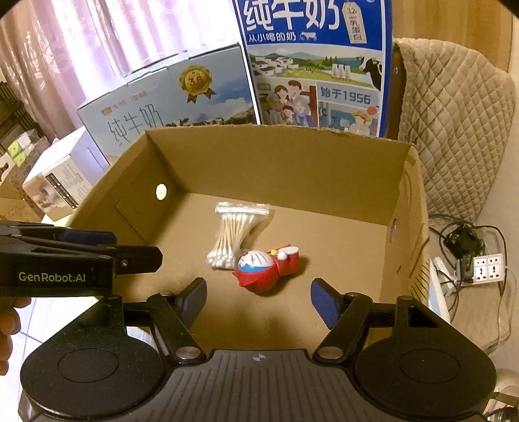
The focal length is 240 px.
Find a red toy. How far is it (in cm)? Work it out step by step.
Pixel: (258, 271)
Edge pixels: (233, 274), (297, 266)
Size in pixels = √((297 - 233)² + (274 - 266)²) = 64 px
Actual size ≈ 6.9 cm
Distance from the camera = focal length × actual size / size in pixels = 240 × 6.9 / 64 = 25.9 cm
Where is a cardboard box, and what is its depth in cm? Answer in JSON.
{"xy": [346, 197], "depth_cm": 27.4}
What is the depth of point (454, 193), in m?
0.507
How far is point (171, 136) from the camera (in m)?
0.291
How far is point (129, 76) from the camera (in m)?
0.293
